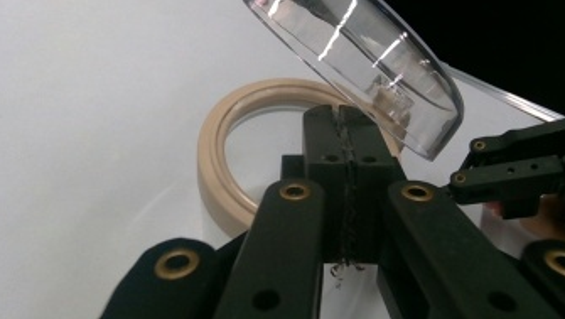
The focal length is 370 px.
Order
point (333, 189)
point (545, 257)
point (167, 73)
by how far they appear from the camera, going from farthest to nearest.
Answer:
point (167, 73) → point (333, 189) → point (545, 257)

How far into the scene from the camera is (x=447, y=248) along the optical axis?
6.0cm

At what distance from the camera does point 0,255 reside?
0.20 m

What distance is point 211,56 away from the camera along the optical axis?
309 millimetres

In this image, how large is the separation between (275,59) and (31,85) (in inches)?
7.10

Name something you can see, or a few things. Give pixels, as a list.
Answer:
- clear lid [358,48]

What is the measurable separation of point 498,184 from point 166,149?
19.7 centimetres

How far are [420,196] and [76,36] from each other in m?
0.32

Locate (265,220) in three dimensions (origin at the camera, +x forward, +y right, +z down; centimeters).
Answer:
(7.0, -0.3, 1.1)

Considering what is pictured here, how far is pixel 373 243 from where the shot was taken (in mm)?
88

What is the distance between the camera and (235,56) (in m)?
0.31

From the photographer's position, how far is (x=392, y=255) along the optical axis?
7.9 cm

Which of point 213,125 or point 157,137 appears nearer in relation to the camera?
point 213,125

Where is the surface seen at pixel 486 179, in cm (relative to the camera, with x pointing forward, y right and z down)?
(17.1, 9.9, 1.0)

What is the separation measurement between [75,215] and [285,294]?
0.647 ft

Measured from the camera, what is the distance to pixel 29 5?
316 millimetres

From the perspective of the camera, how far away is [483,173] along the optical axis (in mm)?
173

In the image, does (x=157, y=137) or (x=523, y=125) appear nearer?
(x=157, y=137)
